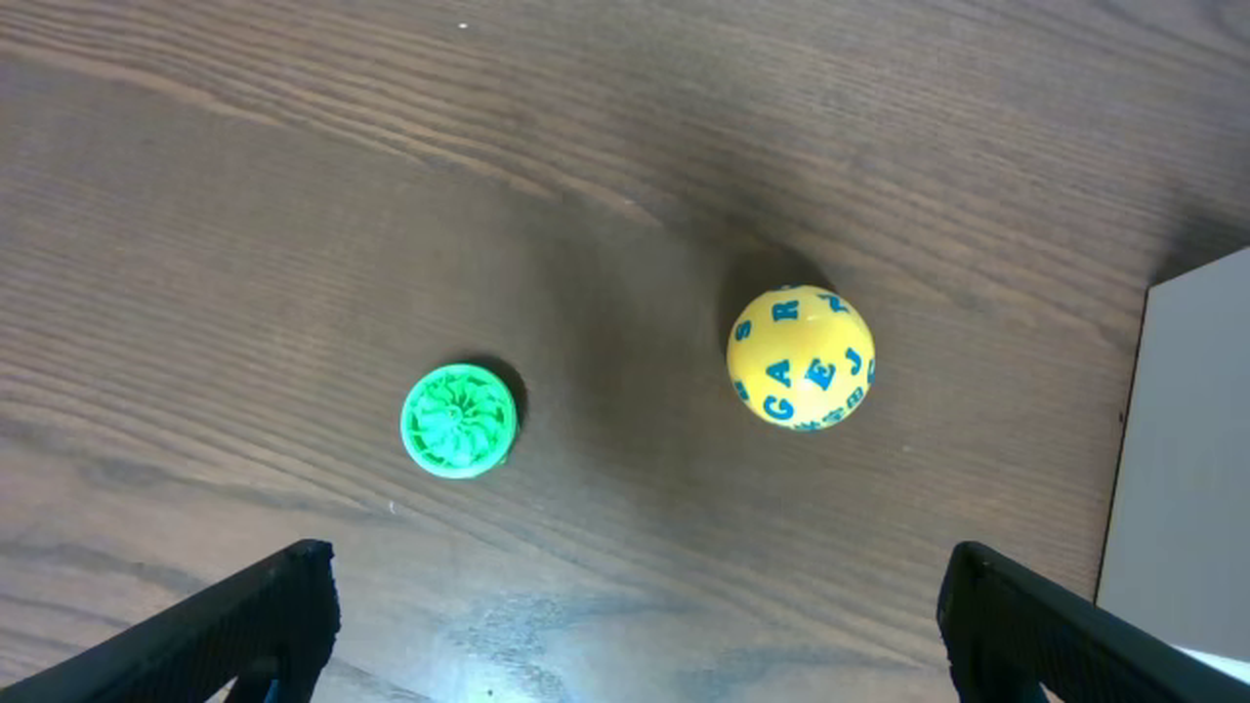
[request] With pixel x growing to the right, is the x of the green disc toy minus the x of the yellow lettered ball positive or negative?
[reply] Negative
[request] To push the green disc toy toward the yellow lettered ball, which side of the green disc toy does my hand go on, left or right, from the camera's view?
[reply] Left
